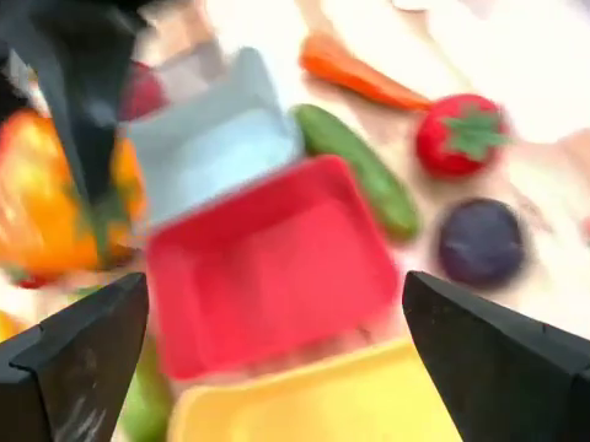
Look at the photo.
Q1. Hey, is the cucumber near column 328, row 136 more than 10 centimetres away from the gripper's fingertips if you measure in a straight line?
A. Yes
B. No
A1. A. Yes

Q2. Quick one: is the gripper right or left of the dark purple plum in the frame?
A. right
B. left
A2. B. left

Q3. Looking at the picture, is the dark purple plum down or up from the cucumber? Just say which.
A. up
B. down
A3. B. down

